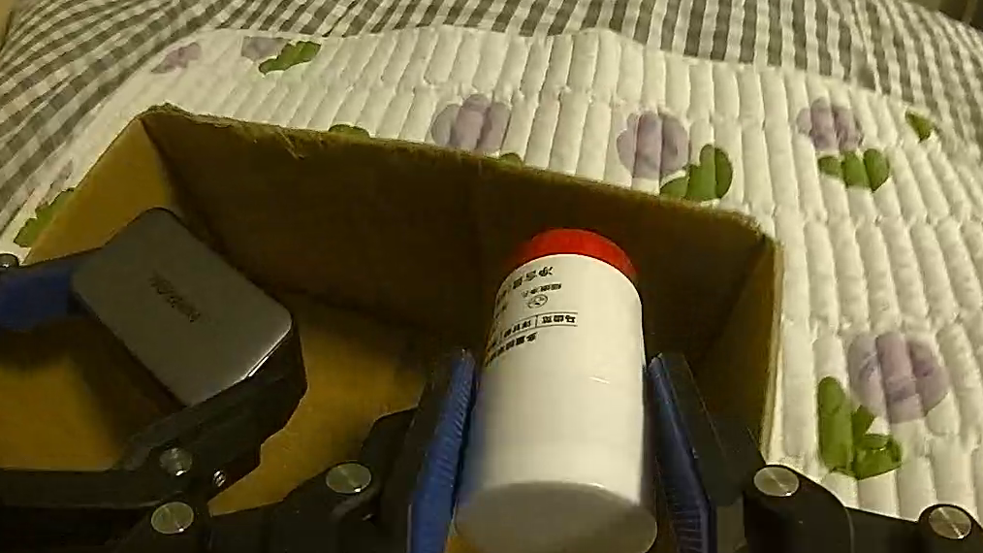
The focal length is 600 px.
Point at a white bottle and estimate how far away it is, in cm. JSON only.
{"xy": [554, 481], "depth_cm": 8.4}
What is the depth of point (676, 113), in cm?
33.1
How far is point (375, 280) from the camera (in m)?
0.219
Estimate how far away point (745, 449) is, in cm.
8.3
